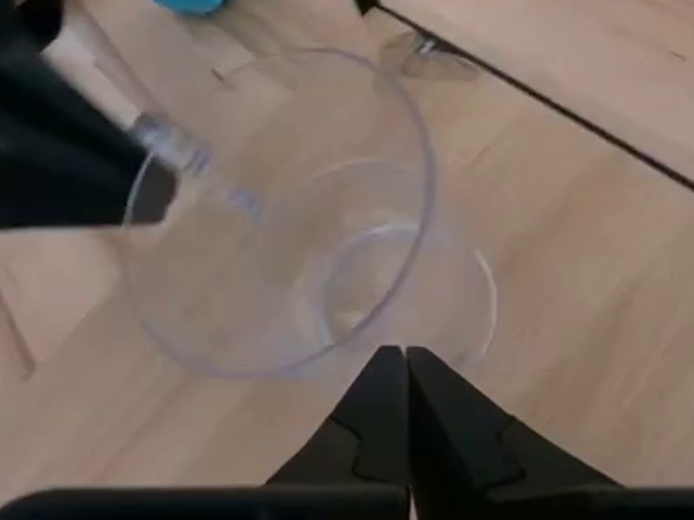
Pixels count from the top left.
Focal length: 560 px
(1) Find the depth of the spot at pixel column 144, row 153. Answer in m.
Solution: 0.164 m
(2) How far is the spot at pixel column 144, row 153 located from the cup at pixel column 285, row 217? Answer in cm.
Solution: 7.0 cm
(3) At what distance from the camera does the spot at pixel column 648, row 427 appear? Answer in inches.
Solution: 5.8 in
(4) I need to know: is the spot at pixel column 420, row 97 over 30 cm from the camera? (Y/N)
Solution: N
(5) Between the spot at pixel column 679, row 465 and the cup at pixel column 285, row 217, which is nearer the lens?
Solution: The spot at pixel column 679, row 465
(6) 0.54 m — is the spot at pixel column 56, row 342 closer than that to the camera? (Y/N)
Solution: Y
